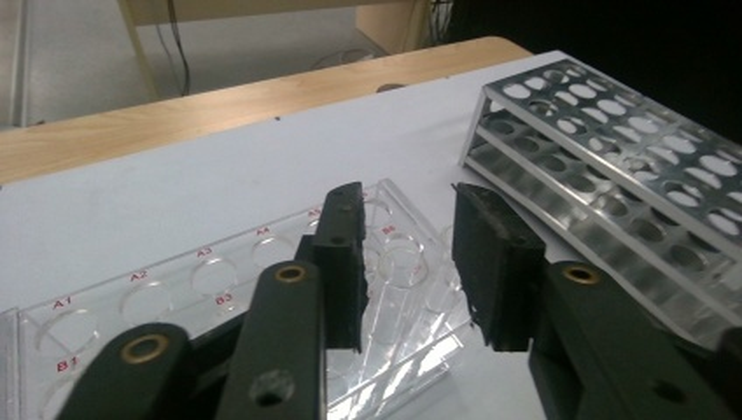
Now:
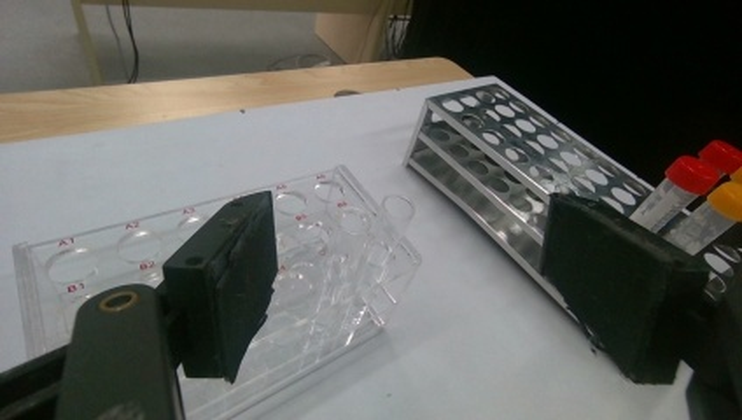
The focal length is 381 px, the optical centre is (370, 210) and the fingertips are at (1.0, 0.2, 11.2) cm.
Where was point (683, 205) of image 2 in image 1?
out of view
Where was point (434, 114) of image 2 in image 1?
[494, 103]
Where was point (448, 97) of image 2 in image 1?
[511, 81]
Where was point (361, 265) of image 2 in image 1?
[417, 310]
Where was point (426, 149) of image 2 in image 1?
[485, 144]
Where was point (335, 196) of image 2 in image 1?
[380, 219]
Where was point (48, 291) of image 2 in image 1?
[35, 369]
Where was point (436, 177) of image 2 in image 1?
[498, 175]
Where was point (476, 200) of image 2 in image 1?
[548, 199]
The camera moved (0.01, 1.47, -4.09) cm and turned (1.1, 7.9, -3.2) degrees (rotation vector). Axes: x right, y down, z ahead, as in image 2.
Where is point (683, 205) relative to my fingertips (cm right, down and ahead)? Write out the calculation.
Same point in image 1: out of view, so can't triangulate
Estimated depth: about 21.0 cm
Right of the camera: about 17.4 cm
Down from the camera: about -0.2 cm
From the fingertips = (right, down, depth) - fingertips = (17.4, -0.2, 21.0) - (1.0, 0.2, 11.2) = (16.4, -0.4, 9.8) cm
Between the fingers? no
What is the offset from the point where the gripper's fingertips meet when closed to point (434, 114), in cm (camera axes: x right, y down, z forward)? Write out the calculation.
Same point in image 1: (494, 103)
Lens distortion: small
Without the rotation = (494, 103) rotated by (-1.1, -7.9, 3.2) degrees = (443, 120)
Parallax in x = 443 - 434 = 9 px, too small to triangulate
Estimated depth: about 33.3 cm
Right of the camera = (x - centre x) * depth / focal length = (434 - 370) * 33.3 / 381 = 5.6 cm
Down from the camera = (y - centre y) * depth / focal length = (114 - 210) * 33.3 / 381 = -8.4 cm
From the fingertips = (right, down, depth) - fingertips = (5.6, -8.4, 33.3) - (1.0, 0.2, 11.2) = (4.6, -8.6, 22.1) cm
Between the fingers? no
